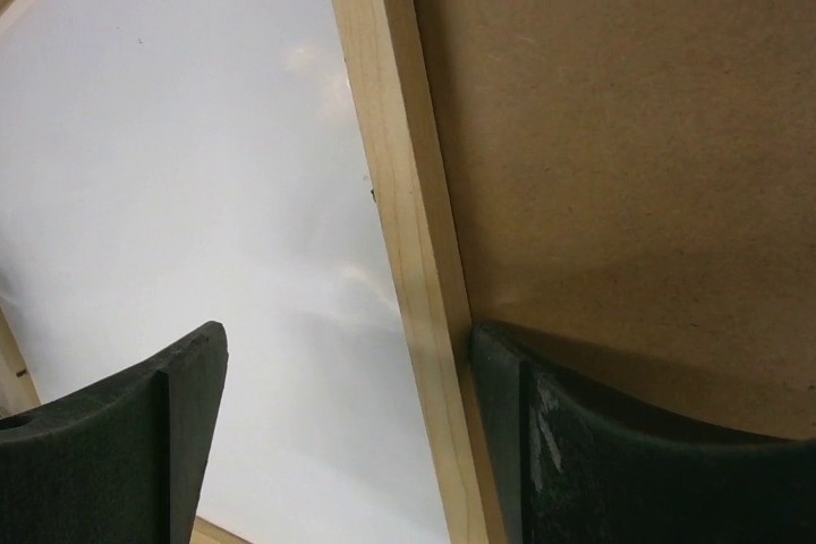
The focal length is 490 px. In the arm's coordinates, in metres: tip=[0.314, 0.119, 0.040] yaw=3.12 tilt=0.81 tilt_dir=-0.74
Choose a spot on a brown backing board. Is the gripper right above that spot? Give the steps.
Brown backing board: pixel (628, 112)
Where the gripper would land: (387, 305)
Error right in the image: about 0.061 m
Error up in the image: about 0.064 m
Image right, in the arm's axes = (cos(yaw), sin(yaw)) = (cos(3.12), sin(3.12)) = (-1.000, 0.022)
Image up, in the arm's axes = (-sin(yaw), cos(yaw)) = (-0.022, -1.000)
Move = error right * image right + error up * image up = 0.061 * (-1.000, 0.022) + 0.064 * (-0.022, -1.000) = (-0.062, -0.063) m
Goal = tip + move = (0.314, 0.119) + (-0.062, -0.063) = (0.252, 0.056) m
Length of the move = sqrt((-0.062)^2 + (-0.063)^2) = 0.088 m
Lined up (within 0.02 m)? 0.088 >= 0.02, so no
